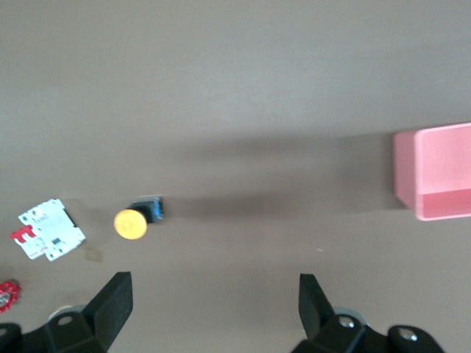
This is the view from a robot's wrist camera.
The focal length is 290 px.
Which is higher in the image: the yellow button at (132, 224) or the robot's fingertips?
the yellow button at (132, 224)
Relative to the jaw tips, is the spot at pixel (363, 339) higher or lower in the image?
lower
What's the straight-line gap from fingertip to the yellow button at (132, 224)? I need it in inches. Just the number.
8.7
